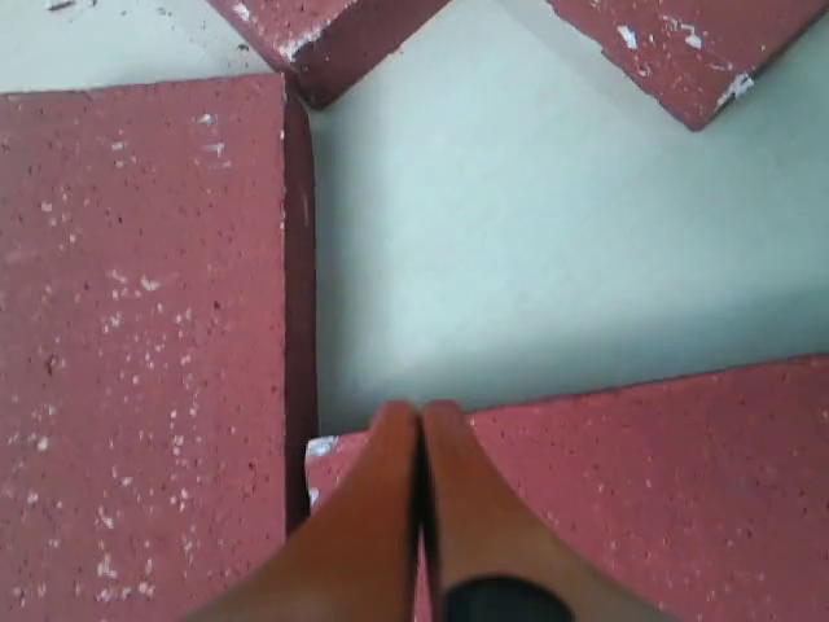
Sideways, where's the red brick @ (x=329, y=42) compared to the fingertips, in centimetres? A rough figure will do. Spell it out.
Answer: Left by three centimetres
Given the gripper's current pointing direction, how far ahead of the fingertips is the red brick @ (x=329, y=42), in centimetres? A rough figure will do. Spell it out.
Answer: Seventeen centimetres
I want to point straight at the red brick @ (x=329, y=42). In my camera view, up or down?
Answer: Up
